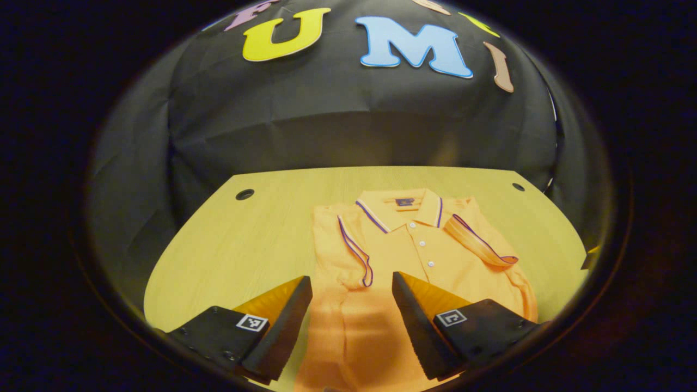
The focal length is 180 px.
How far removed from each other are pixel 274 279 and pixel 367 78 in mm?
598

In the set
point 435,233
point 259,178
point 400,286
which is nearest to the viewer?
point 400,286

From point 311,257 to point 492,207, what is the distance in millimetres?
413

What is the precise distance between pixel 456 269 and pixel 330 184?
358 millimetres

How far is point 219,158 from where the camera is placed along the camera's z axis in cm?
55.5

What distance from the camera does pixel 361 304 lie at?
17.5 cm

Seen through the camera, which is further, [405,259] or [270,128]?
[270,128]

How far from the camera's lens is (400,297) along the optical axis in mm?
109

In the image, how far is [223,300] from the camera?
168 mm

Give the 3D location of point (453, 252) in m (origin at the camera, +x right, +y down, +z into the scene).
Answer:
(0.165, 0.093, 0.223)

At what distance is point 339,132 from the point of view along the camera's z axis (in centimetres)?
49.1

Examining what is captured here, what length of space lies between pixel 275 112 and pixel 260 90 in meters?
0.12

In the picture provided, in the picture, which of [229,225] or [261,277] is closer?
[261,277]

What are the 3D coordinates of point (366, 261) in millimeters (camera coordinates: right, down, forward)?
(25, 92, 216)

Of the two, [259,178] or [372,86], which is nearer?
[372,86]

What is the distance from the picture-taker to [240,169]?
1.915 ft

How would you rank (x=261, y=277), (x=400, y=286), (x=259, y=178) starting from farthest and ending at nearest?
(x=259, y=178) > (x=261, y=277) > (x=400, y=286)

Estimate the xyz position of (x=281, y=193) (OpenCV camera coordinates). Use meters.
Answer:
(-0.169, -0.019, 0.422)

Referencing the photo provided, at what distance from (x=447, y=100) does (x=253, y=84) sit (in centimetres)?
64.1

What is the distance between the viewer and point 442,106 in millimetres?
415

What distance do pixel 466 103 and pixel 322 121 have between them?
49.3 cm

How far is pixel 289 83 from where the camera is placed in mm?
404

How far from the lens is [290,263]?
9.43 inches
